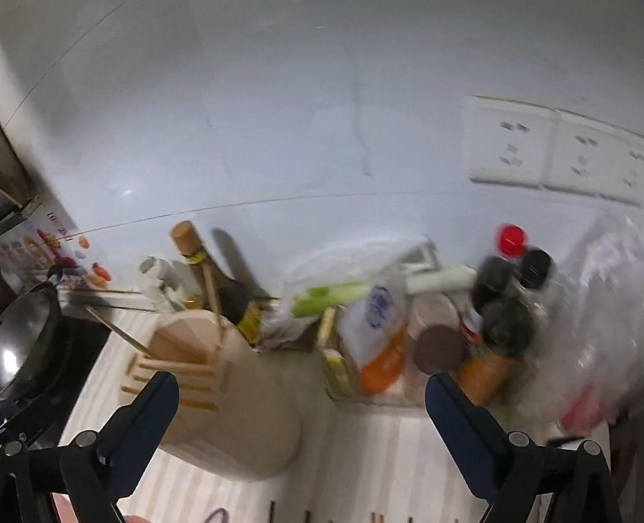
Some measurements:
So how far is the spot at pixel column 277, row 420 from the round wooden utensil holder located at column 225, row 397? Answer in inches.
3.8 inches.

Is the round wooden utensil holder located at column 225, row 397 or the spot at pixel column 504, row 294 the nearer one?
The round wooden utensil holder located at column 225, row 397.

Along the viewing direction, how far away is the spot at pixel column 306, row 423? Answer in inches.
14.9 inches.

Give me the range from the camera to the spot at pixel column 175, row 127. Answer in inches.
11.7 inches.

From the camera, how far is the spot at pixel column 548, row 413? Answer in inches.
10.7 inches.

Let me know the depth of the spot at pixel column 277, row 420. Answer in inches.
11.4 inches.

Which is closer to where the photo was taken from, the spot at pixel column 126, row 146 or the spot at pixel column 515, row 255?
The spot at pixel column 515, row 255.

